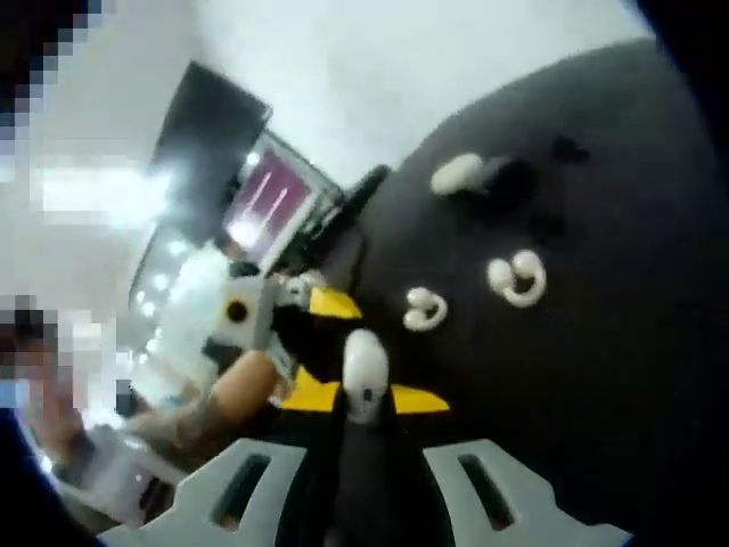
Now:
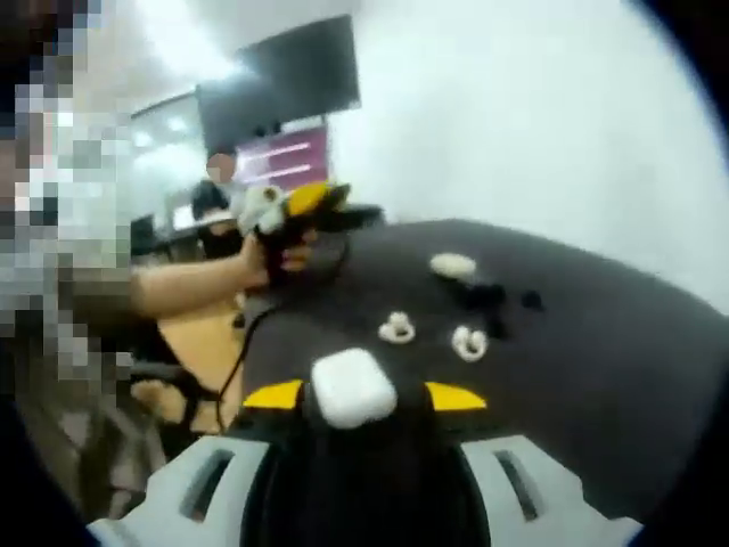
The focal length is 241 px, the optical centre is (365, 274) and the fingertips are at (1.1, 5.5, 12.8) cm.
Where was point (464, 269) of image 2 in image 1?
[465, 171]
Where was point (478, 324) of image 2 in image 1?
[520, 240]
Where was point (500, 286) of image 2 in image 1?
[519, 162]
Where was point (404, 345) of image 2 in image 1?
[439, 328]
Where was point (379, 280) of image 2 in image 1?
[395, 254]
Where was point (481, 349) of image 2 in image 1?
[538, 279]
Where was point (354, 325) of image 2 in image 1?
[388, 330]
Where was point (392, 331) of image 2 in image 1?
[420, 313]
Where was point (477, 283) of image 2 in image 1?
[487, 176]
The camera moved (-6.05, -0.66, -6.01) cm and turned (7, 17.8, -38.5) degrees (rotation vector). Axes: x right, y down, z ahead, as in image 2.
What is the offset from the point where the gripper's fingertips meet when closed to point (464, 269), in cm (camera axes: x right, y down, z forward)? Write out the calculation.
In image 1: (465, 171)
Lens distortion: too large to triangulate
Depth ≈ 28.9 cm
Right of the camera ≈ 12.5 cm
Down from the camera ≈ -0.6 cm
Offset = (right, down, depth) − fingertips = (12.5, -0.6, 28.9) − (1.1, 5.5, 12.8) = (11.4, -6.1, 16.1) cm
Between the fingers? no
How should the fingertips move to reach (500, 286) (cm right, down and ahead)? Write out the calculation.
In image 1: (519, 162)
Lens distortion: too large to triangulate
Depth ≈ 23.5 cm
Right of the camera ≈ 14.8 cm
Down from the camera ≈ 1.4 cm
Offset = (right, down, depth) − fingertips = (14.8, 1.4, 23.5) − (1.1, 5.5, 12.8) = (13.7, -4.1, 10.7) cm
Between the fingers? no
